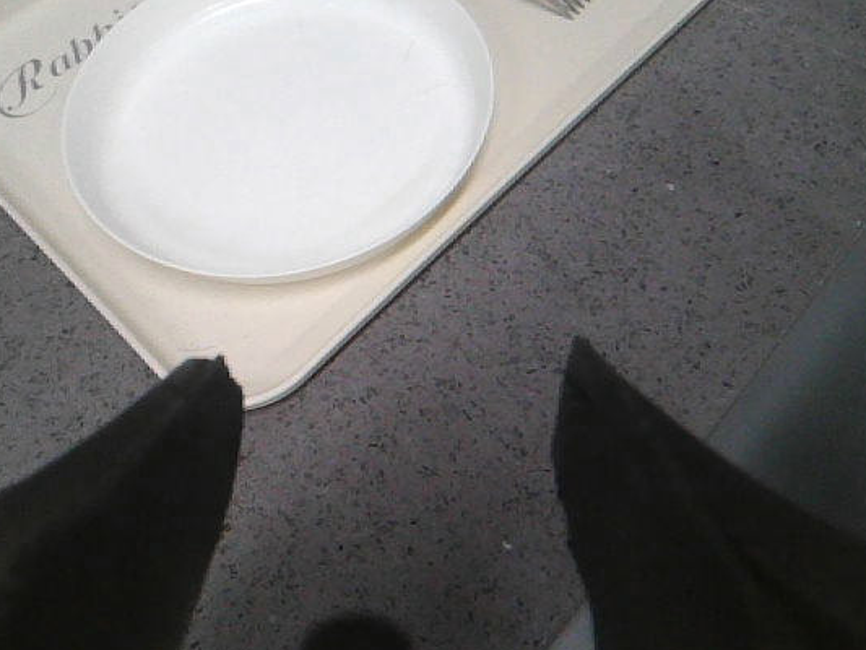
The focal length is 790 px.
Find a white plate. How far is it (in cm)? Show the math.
Position in the image: (286, 108)
Edges: (66, 169), (489, 63)
Size in pixels = sqrt((489 - 66)**2 + (169 - 63)**2) = 436 px
Actual size ~ 18.3 cm
Depth = focal length * actual size / size in pixels = 790 * 18.3 / 436 = 33.2 cm
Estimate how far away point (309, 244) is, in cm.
31.8
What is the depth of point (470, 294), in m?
0.30
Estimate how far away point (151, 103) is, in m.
0.37
